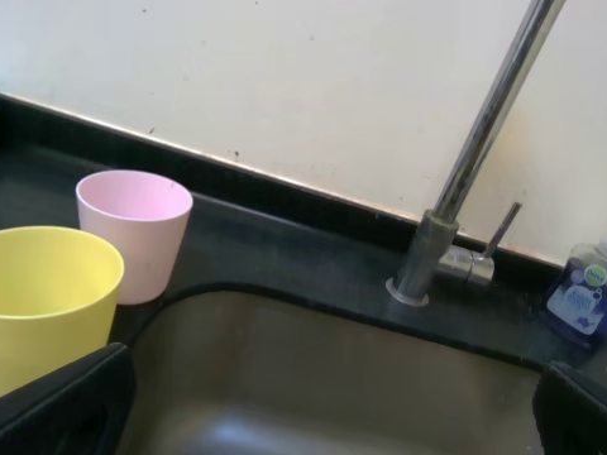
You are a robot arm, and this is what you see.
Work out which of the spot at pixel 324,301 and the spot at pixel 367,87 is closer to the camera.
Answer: It's the spot at pixel 324,301.
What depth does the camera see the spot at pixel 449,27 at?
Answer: Roughly 40.1 centimeters.
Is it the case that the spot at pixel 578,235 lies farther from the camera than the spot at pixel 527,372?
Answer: Yes
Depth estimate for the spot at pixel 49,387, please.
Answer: Maybe 7.4 centimeters.
